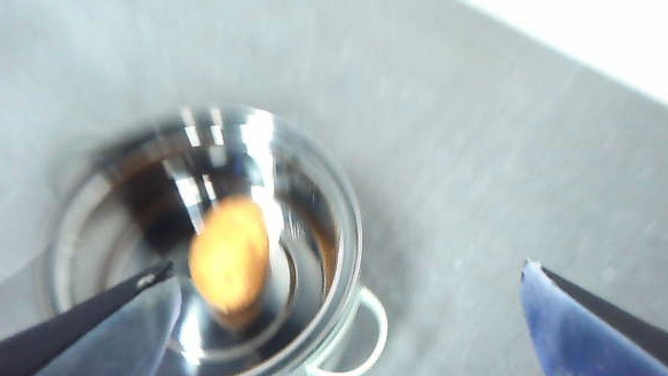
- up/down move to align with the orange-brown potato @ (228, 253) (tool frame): 0.138 m down
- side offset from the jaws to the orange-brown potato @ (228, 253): 0.098 m to the left
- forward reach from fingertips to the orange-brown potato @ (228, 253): 0.249 m
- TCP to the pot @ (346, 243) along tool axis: 0.232 m
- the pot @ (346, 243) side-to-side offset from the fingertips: 0.003 m to the left
